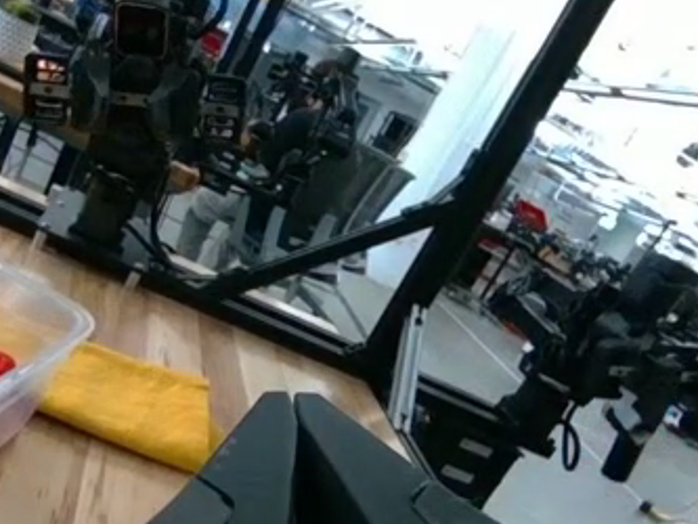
**Question:** Give me the depth of the spot at pixel column 216, row 514. I need it in m.
**Answer:** 0.06 meters.

**Question:** Give me the depth of the spot at pixel column 606, row 57. I need it in m.
**Answer:** 4.37 meters.

**Question:** Give me the depth of the spot at pixel column 673, row 210. I need it in m.
**Answer:** 4.51 meters.

**Question:** Give me the depth of the spot at pixel column 405, row 47. I need it in m.
**Answer:** 4.41 meters.

**Question:** Give me the depth of the spot at pixel column 384, row 462. I need it in m.
**Answer:** 0.08 meters.

**Question:** Give me the depth of the spot at pixel column 564, row 491. I need it in m.
**Answer:** 3.81 meters.

**Question:** Quick one: depth of the spot at pixel column 625, row 149, in m?
**Answer:** 4.49 meters.

